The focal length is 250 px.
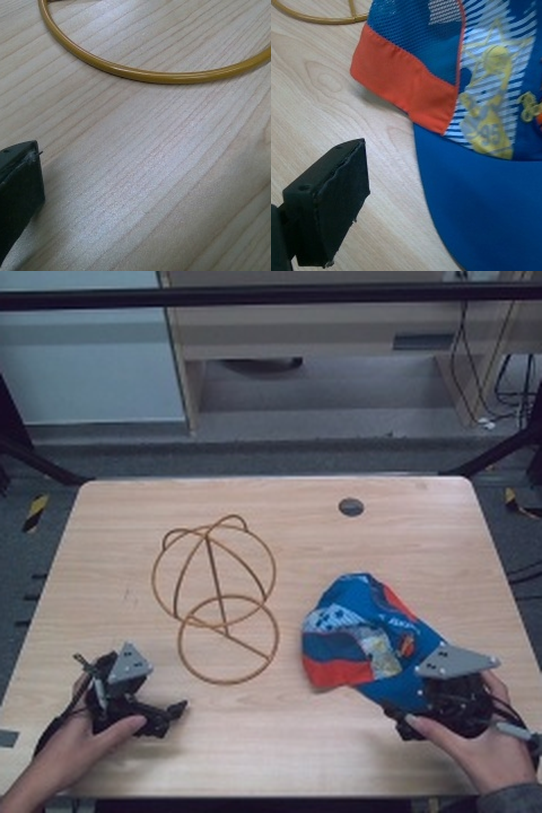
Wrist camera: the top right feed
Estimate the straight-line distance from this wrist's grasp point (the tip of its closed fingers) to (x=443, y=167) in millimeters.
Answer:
44

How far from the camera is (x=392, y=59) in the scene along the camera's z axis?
172 millimetres

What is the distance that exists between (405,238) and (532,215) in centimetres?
7.4

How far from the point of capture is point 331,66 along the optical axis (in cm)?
21.8

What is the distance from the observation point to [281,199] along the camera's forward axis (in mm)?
165

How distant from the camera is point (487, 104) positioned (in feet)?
0.430

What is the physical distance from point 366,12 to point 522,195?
8.68 inches

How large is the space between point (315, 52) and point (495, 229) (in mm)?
202

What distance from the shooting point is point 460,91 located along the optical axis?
0.466ft

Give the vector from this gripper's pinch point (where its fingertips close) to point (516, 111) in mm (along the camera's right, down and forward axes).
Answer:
(31, -19, 9)

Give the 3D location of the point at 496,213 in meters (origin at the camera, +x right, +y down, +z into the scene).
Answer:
(0.050, 0.044, 0.131)

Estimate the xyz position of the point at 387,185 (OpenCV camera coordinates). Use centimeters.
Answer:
(-1.1, 3.3, 16.3)

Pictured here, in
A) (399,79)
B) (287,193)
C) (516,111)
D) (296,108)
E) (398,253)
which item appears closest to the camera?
(287,193)

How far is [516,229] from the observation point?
126mm

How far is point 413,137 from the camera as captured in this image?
7.04 inches

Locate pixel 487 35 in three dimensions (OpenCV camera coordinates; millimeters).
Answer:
(43, -54, 126)

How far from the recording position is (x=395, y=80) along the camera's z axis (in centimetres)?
17.8

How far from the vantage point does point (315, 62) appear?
221mm

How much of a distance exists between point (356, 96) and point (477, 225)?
0.131m

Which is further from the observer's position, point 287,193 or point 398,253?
point 398,253

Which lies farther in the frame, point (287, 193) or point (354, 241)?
point (354, 241)

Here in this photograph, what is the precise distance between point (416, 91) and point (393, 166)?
2.08 inches

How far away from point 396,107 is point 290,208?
13.3 centimetres

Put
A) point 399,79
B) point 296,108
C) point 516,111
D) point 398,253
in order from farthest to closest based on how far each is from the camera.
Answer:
point 296,108
point 399,79
point 398,253
point 516,111

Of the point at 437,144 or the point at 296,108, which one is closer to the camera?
the point at 437,144

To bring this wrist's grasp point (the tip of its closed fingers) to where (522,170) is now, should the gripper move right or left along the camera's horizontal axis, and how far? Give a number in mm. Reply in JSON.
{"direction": "right", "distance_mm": 38}

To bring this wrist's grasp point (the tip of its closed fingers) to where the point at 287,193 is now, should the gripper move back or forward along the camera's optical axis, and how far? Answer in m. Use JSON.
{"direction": "back", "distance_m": 0.043}
